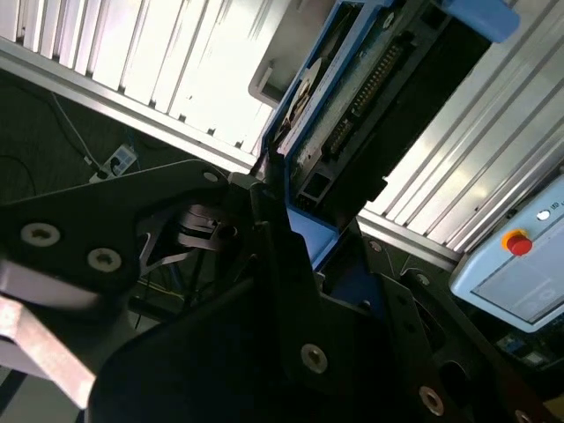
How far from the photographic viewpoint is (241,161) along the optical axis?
48.3cm

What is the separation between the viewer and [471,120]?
449 millimetres

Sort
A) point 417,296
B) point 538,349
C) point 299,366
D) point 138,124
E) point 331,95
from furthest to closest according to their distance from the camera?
point 538,349
point 138,124
point 331,95
point 417,296
point 299,366

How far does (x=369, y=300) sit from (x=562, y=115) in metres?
0.504

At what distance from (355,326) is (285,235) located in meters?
0.030

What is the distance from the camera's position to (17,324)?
66mm

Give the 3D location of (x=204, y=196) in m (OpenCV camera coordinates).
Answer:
(-0.023, -0.004, 0.106)

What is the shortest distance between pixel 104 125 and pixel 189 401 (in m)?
1.447

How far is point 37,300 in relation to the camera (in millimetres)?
64

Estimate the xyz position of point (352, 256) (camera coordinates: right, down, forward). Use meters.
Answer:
(0.026, 0.018, 0.128)

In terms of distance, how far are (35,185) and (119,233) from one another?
168.4cm

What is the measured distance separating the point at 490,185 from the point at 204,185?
1.675 ft

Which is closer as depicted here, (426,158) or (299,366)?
(299,366)

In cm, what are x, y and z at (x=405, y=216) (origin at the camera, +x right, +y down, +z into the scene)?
(18.9, 1.1, 52.7)

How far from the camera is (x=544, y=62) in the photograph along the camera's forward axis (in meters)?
0.412

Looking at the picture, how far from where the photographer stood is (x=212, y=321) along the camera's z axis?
0.072 metres

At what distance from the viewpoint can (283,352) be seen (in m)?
0.065

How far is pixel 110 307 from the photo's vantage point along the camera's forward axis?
66mm

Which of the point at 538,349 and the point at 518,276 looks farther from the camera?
the point at 538,349

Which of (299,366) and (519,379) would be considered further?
(519,379)

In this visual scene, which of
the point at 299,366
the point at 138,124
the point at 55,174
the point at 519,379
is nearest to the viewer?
the point at 299,366

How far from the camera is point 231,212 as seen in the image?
112 millimetres

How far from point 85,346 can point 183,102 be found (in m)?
0.419
